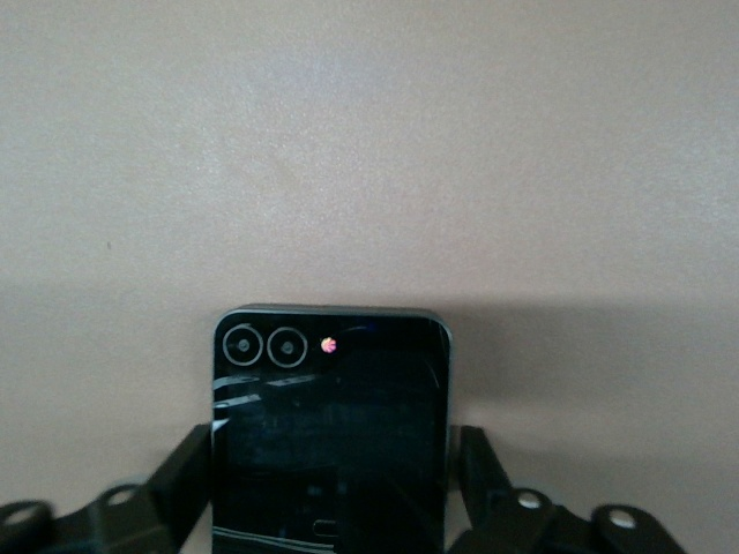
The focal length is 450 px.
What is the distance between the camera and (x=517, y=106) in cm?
14.0

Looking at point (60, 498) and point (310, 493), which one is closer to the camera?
point (310, 493)

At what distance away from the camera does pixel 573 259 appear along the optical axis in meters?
0.142

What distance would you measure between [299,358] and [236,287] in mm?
36

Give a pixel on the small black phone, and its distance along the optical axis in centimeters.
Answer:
(328, 444), 13.0 centimeters

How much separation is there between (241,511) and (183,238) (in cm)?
8.8

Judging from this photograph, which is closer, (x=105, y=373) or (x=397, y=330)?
(x=397, y=330)

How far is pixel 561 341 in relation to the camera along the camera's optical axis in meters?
0.143

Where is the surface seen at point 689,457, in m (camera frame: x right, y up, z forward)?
(0.103, -0.058, 0.144)

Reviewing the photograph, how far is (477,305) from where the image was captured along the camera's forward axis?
144 millimetres

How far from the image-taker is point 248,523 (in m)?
0.133

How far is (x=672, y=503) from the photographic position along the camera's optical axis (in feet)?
0.475

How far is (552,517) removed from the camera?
102 mm

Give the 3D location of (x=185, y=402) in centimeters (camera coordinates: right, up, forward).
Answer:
(-6.3, -4.2, 15.0)

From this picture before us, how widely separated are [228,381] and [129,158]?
81mm

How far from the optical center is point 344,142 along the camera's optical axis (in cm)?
14.3

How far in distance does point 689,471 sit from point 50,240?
22.5cm
